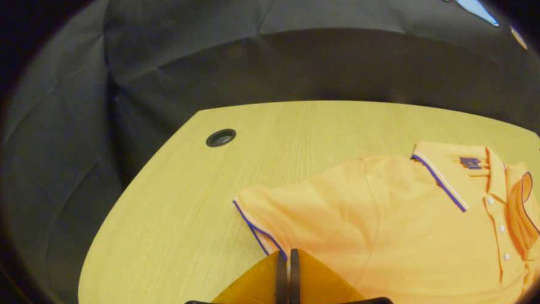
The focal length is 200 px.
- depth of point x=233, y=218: 19.5cm
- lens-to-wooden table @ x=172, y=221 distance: 20.3cm
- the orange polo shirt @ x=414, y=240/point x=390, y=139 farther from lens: point x=390, y=139
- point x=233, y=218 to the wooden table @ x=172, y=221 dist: 8.4cm
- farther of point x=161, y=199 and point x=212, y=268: point x=161, y=199
